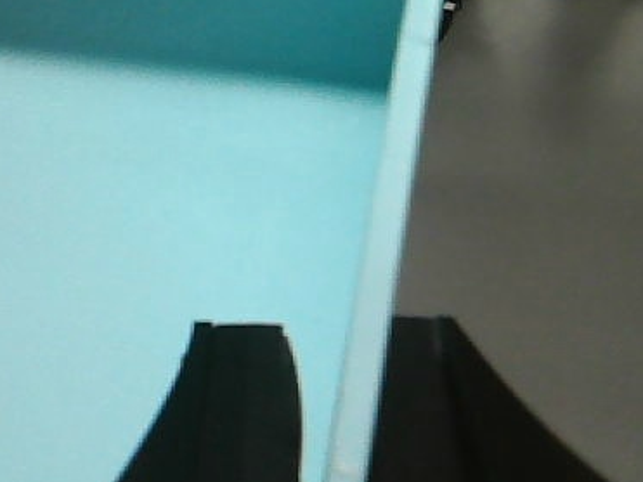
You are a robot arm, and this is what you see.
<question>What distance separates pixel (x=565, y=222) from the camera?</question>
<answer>1352 mm</answer>
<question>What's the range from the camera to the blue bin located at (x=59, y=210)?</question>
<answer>210 mm</answer>
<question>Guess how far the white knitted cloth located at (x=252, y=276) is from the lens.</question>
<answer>This image doesn't seem to have a white knitted cloth in it.</answer>
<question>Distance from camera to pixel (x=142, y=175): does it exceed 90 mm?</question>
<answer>yes</answer>
